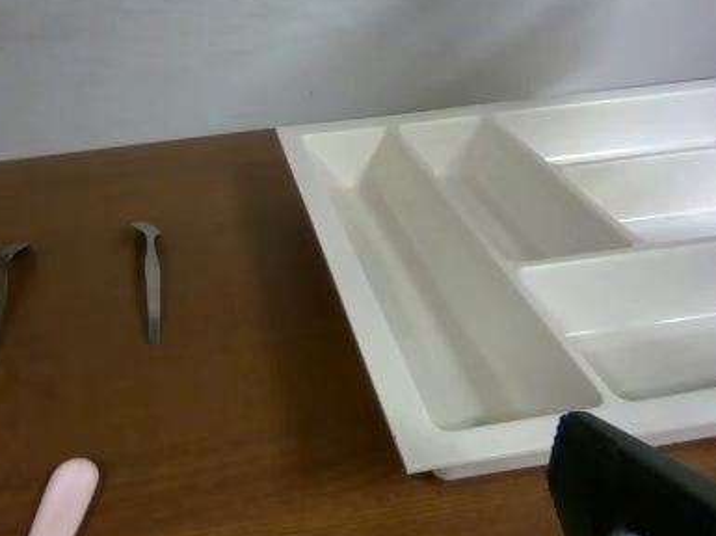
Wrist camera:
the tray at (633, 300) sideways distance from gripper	21 cm right
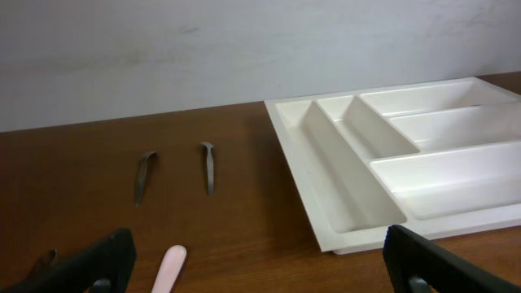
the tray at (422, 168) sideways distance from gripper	21 cm right
